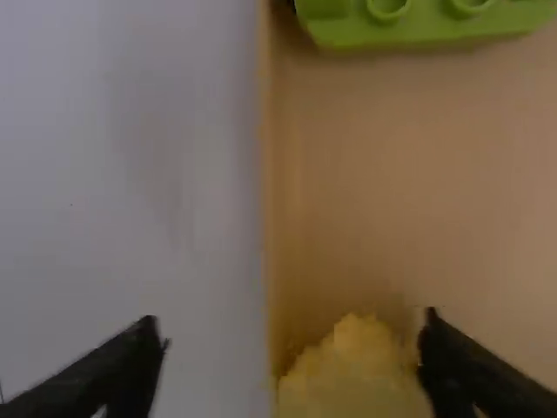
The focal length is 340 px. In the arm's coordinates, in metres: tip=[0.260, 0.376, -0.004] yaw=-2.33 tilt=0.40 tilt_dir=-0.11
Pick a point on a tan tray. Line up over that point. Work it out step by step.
Tan tray: pixel (411, 165)
Spot straight below the gripper: (301, 307)
Error right in the picture ≈ 0.032 m
Error up in the picture ≈ 0.047 m
Picture right, in the arm's axes = (cos(yaw), sin(yaw)) = (cos(-2.33), sin(-2.33)) = (-0.688, -0.725)
Picture up, in the arm's axes = (-sin(yaw), cos(yaw)) = (0.725, -0.688)
Move = error right × picture right + error up × picture up = 0.032 × (-0.688, -0.725) + 0.047 × (0.725, -0.688) = (0.012, -0.056) m
New position = tip + move = (0.260, 0.376) + (0.012, -0.056) = (0.272, 0.320) m
Distance to move = √(0.012² + (-0.056)²) = 0.057 m
Already lined up (within 0.02 m)? 0.057 ≥ 0.02, so no
